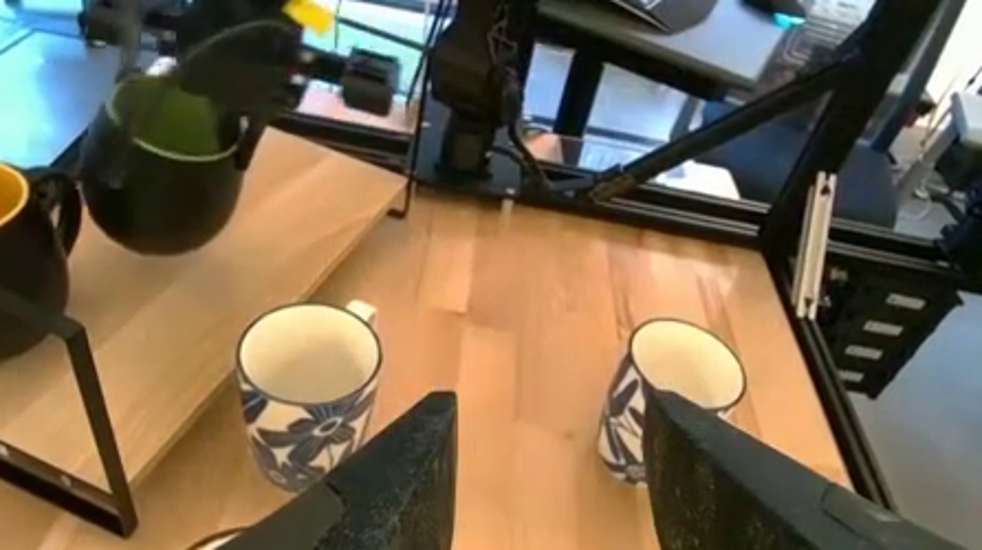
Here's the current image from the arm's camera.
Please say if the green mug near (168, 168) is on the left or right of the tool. left
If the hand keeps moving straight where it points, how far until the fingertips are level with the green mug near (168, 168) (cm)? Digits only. 33.6
